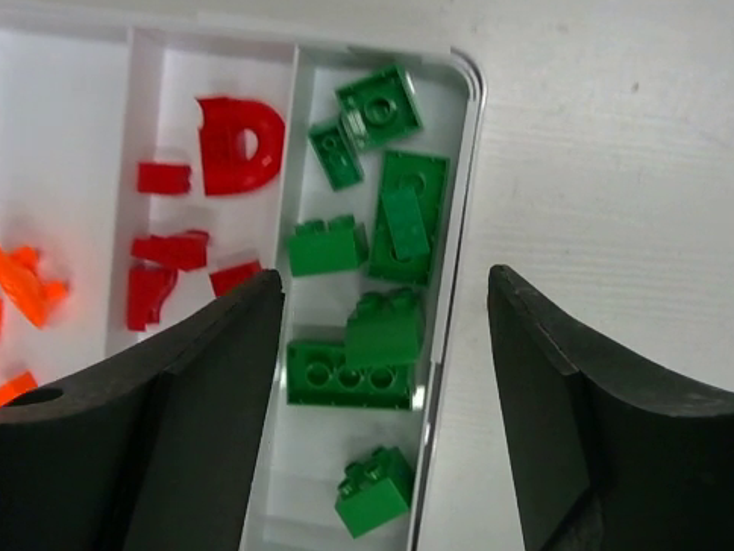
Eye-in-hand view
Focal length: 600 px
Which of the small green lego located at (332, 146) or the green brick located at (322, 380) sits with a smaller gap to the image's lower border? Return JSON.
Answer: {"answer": "the green brick"}
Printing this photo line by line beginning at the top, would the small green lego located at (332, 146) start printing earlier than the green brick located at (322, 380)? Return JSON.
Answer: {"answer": "yes"}
